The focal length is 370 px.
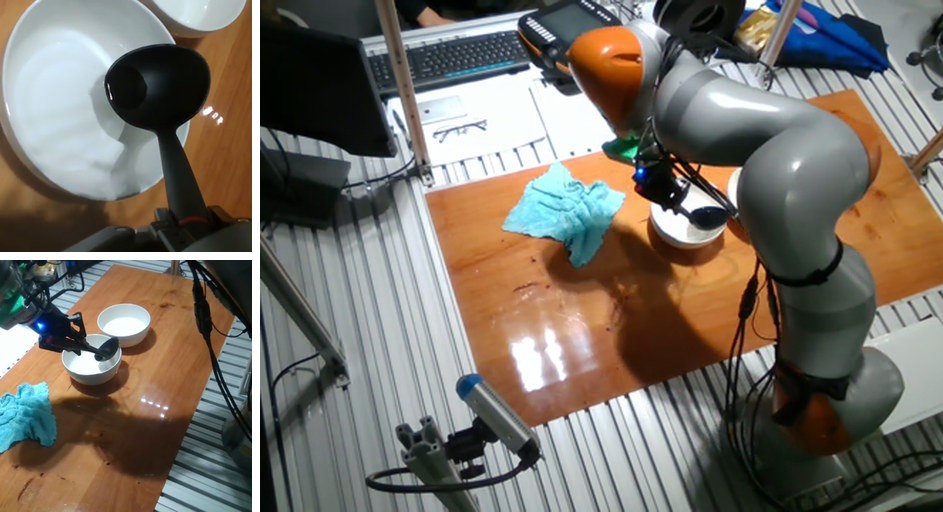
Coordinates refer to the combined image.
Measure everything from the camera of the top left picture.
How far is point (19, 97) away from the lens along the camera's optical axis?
336mm

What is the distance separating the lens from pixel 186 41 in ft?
1.591

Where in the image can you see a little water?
(127,86)

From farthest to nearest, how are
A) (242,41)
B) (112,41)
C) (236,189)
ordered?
1. (242,41)
2. (236,189)
3. (112,41)

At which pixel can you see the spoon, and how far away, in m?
[155, 86], 0.287 m

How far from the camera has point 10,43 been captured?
27.0cm

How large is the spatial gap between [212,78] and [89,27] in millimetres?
211

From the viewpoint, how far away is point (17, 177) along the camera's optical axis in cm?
34.2

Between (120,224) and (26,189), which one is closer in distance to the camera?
(26,189)

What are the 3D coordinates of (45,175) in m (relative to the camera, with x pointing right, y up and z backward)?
(-0.060, -0.037, -0.272)

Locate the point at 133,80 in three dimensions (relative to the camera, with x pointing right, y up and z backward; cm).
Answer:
(0.6, 3.6, -28.9)

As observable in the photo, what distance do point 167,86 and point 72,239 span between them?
0.604ft

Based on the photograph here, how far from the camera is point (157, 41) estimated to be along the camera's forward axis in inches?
14.28

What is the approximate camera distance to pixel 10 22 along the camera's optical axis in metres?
0.358

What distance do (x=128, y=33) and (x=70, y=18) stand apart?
0.192ft

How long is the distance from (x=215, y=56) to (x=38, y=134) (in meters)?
0.287

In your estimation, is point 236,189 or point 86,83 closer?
point 86,83

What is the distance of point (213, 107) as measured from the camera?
500 millimetres

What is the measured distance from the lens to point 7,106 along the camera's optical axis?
0.261m
